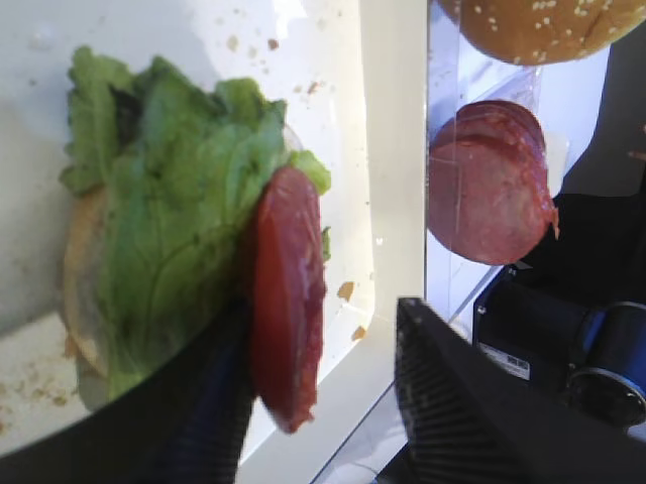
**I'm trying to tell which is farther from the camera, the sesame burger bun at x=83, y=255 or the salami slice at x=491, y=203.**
the salami slice

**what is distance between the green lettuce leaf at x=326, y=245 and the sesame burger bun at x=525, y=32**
about 0.114 m

